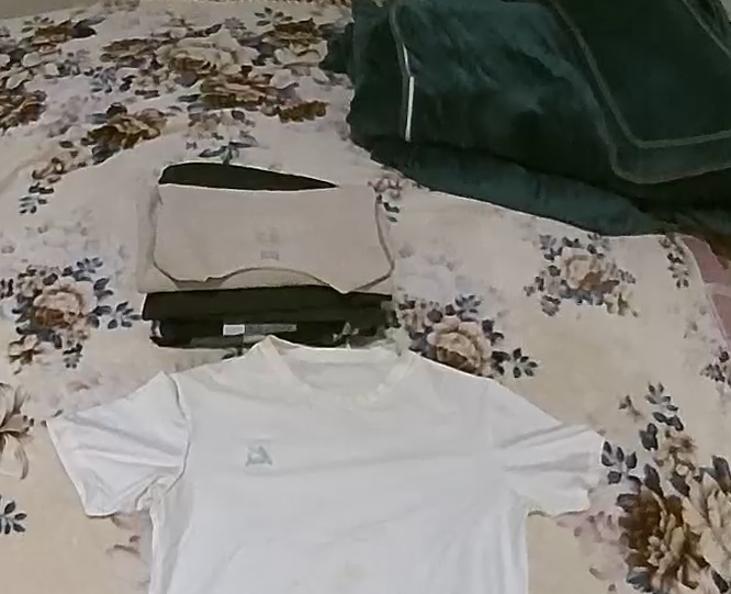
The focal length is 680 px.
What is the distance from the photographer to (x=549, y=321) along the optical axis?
1039 millimetres

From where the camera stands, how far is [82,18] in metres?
1.51

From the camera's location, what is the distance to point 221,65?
1.37 metres

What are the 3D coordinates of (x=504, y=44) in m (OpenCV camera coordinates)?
(0.272, -0.476, 1.185)

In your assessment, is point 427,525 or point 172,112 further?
point 172,112

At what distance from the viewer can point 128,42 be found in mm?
1422

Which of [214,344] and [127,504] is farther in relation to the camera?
[214,344]

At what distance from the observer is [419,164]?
1181mm

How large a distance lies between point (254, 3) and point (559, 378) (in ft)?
3.90

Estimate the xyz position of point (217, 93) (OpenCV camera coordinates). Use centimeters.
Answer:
(-27.6, -41.6, 129.1)

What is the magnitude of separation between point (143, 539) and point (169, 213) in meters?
0.40

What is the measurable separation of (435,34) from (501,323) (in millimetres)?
560

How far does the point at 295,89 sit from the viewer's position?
1.33 m

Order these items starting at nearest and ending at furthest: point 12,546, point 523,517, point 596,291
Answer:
point 12,546, point 523,517, point 596,291

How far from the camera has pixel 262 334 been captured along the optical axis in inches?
34.70

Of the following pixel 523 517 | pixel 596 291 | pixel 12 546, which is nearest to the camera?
pixel 12 546

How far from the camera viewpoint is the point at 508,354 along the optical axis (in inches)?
38.41

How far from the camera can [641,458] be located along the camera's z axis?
0.90 m

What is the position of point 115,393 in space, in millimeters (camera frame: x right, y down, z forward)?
(-318, 119, 811)

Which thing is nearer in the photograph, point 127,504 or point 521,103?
point 127,504

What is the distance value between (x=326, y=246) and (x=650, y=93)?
2.327 ft

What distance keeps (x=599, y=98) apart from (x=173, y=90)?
812 mm

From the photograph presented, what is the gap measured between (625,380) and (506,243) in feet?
0.97
